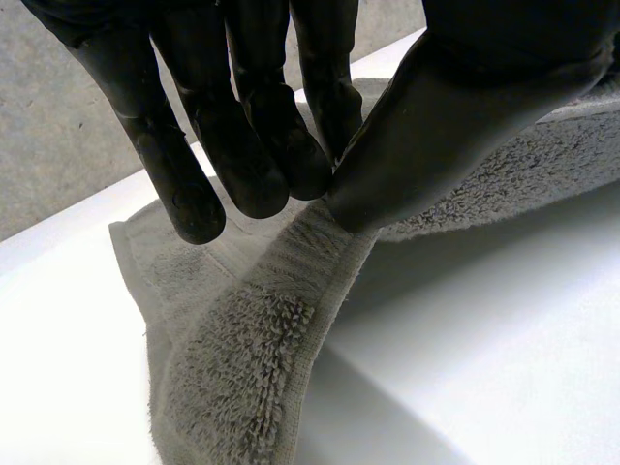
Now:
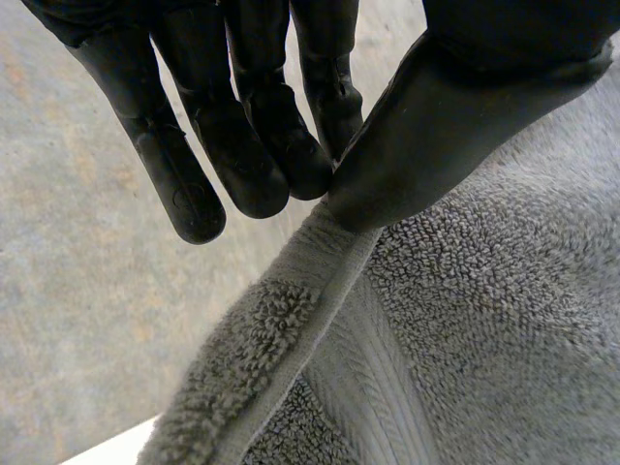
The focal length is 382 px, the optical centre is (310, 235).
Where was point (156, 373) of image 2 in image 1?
[25, 173]
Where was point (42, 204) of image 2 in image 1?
out of view
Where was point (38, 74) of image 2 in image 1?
out of view
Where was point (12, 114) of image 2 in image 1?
out of view
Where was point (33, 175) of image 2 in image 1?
out of view
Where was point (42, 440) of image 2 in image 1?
out of view
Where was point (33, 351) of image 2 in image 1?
out of view
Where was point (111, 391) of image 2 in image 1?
out of view
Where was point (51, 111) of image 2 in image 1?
out of view
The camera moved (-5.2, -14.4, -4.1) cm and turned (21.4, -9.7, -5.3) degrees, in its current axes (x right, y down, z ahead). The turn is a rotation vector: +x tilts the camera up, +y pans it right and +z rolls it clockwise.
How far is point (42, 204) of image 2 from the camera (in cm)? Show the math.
In image 1: out of view, so can't triangulate
Depth ≈ 58.5 cm
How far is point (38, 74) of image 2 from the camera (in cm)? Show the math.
In image 1: out of view, so can't triangulate
Depth ≈ 57.8 cm
